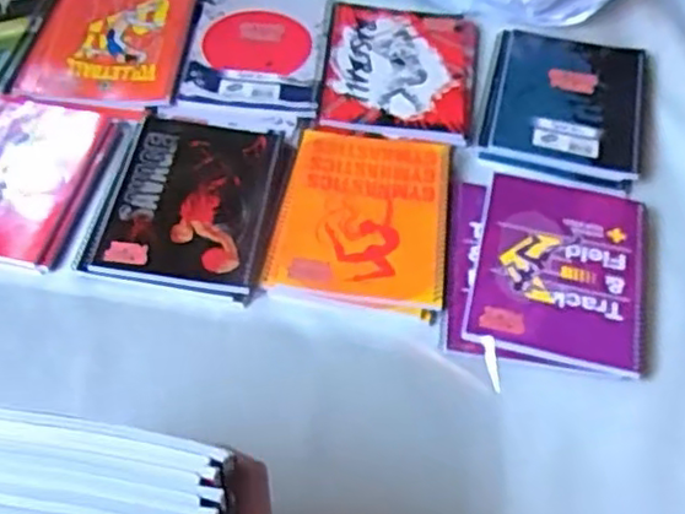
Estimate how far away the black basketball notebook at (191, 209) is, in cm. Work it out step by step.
Opposite edges: (102, 206), (268, 237)
Actual span ≈ 15.9 cm
Apparent span = √((268 - 102)² + (237 - 206)²) = 169 px
Focal length ≈ 780 px
Distance = focal length · actual span / apparent span = 780 · 15.9 / 169 = 73.4 cm
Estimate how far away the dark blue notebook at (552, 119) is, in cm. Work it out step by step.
Opposite edges: (486, 97), (644, 122)
Actual span ≈ 16.9 cm
Apparent span = √((644 - 486)² + (122 - 97)²) = 160 px
Distance = focal length · actual span / apparent span = 780 · 16.9 / 160 = 82.4 cm
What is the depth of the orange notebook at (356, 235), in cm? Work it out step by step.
Opposite edges: (280, 202), (447, 234)
Actual span ≈ 15.9 cm
Apparent span = √((447 - 280)² + (234 - 202)²) = 170 px
Distance = focal length · actual span / apparent span = 780 · 15.9 / 170 = 73.0 cm
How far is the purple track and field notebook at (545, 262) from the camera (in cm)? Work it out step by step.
Opposite edges: (477, 258), (645, 290)
Actual span ≈ 15.4 cm
Apparent span = √((645 - 477)² + (290 - 258)²) = 171 px
Distance = focal length · actual span / apparent span = 780 · 15.4 / 171 = 70.2 cm
